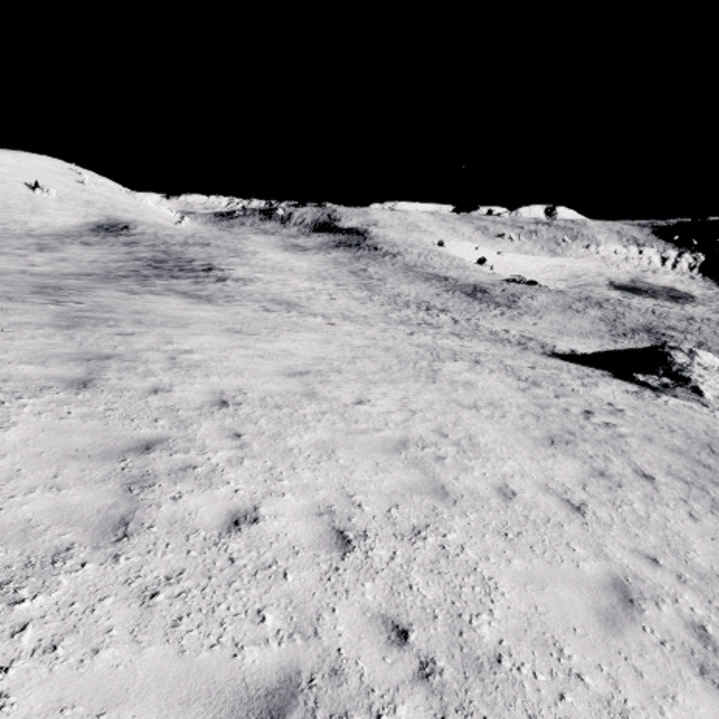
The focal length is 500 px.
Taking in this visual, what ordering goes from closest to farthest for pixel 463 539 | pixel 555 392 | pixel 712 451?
pixel 463 539 < pixel 712 451 < pixel 555 392

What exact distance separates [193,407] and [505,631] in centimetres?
568

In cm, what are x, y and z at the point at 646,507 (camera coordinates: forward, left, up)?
(810, -477, -248)

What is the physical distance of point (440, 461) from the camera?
8.09m

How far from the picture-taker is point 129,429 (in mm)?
6606

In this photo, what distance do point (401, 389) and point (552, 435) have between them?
12.3ft

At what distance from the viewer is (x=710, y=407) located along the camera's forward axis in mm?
21791

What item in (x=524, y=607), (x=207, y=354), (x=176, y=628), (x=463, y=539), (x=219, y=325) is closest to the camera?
(x=176, y=628)

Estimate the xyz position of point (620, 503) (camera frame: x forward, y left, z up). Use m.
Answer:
(8.00, -4.27, -2.39)

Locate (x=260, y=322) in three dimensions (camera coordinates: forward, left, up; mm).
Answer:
(18531, 3687, 1289)

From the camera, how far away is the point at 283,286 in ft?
149

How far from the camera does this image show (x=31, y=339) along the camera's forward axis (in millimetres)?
9519

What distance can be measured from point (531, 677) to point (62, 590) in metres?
3.72

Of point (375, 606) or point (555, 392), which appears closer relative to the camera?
point (375, 606)

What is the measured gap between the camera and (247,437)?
7.28 meters

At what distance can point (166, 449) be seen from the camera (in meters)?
6.27

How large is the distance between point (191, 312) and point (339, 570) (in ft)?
47.3

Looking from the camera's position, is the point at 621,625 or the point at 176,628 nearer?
the point at 176,628

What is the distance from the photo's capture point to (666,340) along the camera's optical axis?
47.6 meters

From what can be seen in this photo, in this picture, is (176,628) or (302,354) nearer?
(176,628)

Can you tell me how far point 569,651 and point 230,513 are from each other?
3501 mm

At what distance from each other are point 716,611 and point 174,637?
576 centimetres

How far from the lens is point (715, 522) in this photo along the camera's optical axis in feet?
26.4
